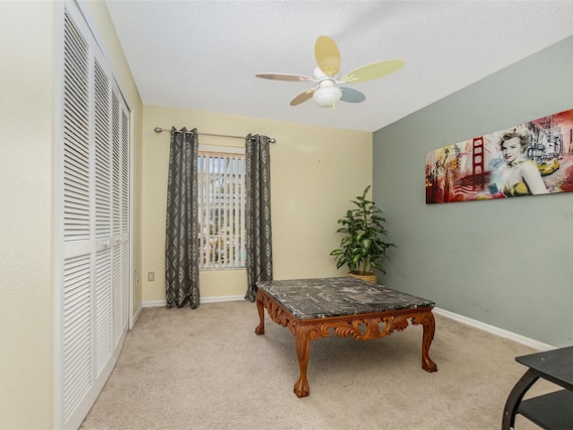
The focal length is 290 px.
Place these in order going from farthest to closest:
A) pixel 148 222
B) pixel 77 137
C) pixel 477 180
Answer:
pixel 148 222
pixel 477 180
pixel 77 137

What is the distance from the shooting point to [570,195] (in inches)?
91.2

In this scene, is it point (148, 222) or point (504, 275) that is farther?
point (148, 222)

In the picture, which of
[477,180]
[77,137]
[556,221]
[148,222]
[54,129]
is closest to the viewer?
[54,129]

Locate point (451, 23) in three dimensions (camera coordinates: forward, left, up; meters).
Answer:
(2.15, -1.21, 1.40)

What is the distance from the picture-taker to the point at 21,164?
87 centimetres

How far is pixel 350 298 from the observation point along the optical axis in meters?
2.12

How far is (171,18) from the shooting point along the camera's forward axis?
2.04 meters

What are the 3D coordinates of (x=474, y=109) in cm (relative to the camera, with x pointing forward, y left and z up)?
(302, -194, 109)

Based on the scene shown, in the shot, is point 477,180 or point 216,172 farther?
point 216,172

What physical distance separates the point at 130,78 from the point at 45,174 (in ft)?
7.17

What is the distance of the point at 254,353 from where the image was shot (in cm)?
227

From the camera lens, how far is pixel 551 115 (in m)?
2.42

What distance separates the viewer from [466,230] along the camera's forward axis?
310 centimetres

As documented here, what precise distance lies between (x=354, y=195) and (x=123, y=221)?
3276mm

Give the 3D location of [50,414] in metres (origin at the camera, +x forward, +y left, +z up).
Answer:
(1.07, 0.91, -0.77)

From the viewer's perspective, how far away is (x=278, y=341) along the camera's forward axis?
8.20ft

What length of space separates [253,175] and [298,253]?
1.31 meters

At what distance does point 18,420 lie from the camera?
0.84 meters

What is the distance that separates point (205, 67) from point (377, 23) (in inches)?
60.8

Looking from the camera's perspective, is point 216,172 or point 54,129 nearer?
point 54,129

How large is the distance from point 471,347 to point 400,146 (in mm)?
2622

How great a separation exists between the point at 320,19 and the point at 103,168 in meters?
1.83
